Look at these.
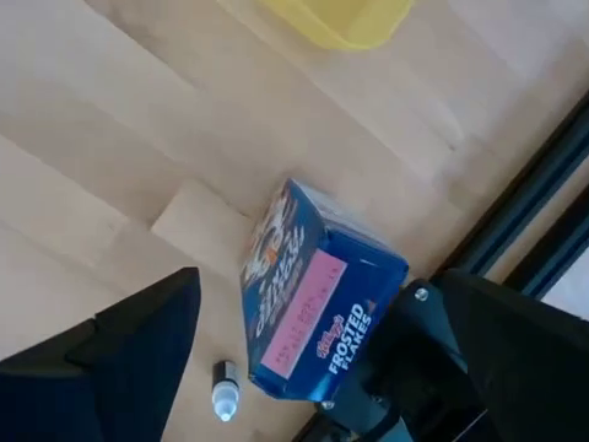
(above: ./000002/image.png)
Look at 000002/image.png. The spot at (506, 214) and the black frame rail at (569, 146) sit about 6.3 centimeters from each other.
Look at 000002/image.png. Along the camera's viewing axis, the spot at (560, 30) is 27.3 centimeters out.
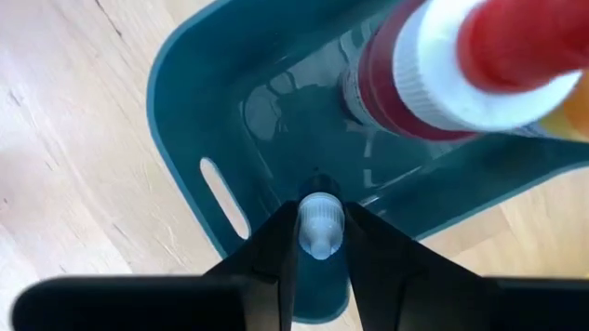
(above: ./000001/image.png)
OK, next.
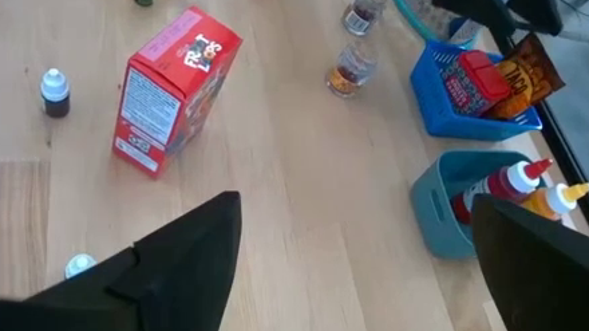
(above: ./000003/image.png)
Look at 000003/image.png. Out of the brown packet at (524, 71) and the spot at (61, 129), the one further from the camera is the brown packet at (524, 71).
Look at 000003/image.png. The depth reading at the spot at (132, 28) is 41.9 centimeters.
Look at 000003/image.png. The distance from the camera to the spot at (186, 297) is 7.5 centimeters.
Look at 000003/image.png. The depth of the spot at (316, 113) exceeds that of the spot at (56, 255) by 15.0 centimeters.
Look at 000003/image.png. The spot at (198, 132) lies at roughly 38.7 centimeters from the camera.
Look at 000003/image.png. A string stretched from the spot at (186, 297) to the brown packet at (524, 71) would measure 52.6 centimeters.
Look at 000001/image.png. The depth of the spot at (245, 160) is 14.4 centimeters.
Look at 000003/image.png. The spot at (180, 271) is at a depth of 7.2 centimeters.
